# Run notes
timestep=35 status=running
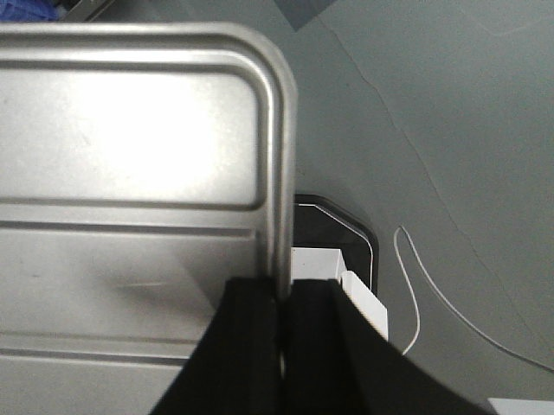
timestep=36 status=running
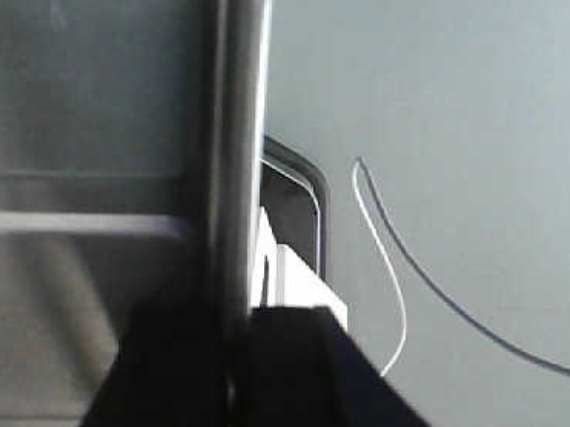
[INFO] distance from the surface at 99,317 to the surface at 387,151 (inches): 35.5
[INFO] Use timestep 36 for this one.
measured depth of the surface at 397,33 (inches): 38.6
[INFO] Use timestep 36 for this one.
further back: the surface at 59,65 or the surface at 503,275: surface at 503,275
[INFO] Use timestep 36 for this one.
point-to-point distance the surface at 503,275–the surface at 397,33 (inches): 14.4
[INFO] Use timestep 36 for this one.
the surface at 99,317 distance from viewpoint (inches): 5.2
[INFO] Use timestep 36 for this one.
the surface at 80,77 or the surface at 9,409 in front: surface at 80,77
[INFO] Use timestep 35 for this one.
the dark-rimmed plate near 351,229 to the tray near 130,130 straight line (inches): 38.0
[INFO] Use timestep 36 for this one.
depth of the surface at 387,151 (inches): 39.8
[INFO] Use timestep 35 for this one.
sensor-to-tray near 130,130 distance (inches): 4.5
